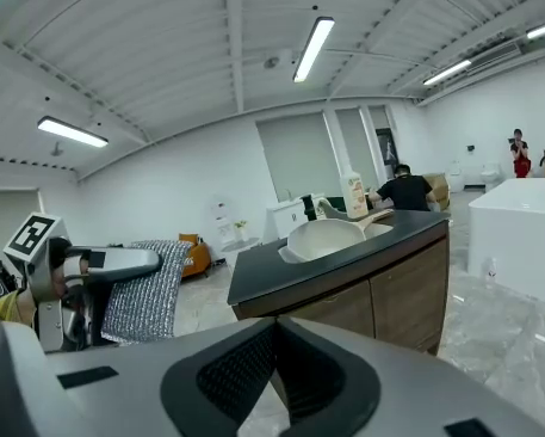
please estimate depth for point (417,162)
A. 7.40 m B. 3.67 m
B
Which of the two, point (223,88) or point (254,108), is further from the camera?
A. point (254,108) B. point (223,88)
A
dist point (138,306) to point (417,162)?
A. 3.03 m B. 5.37 m C. 9.50 m
B
How far into the scene is point (174,96), counting from the camera?
A. 4.89 m B. 2.26 m C. 1.04 m D. 10.61 m
B
Point (342,358) and point (431,178): which is further from the camera?
A. point (342,358) B. point (431,178)
B
